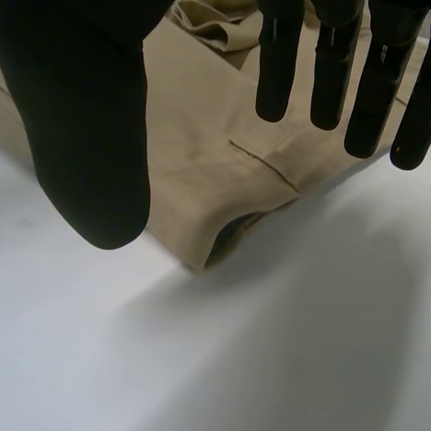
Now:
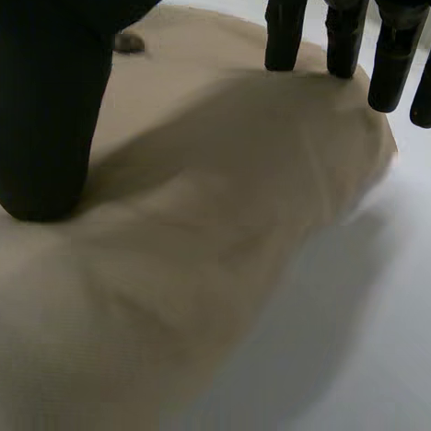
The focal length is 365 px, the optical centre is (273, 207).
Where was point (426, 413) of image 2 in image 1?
out of view
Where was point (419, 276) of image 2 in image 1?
out of view
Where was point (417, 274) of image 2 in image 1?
out of view
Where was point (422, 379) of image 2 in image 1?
out of view
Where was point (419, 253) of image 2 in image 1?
out of view
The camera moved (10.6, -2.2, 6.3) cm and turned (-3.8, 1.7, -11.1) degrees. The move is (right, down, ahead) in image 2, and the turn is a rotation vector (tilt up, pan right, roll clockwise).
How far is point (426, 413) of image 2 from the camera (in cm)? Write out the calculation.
Match in image 1: out of view, so can't triangulate
Depth ≈ 13.2 cm
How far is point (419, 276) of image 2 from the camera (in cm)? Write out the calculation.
Match in image 1: out of view, so can't triangulate
Depth ≈ 18.1 cm
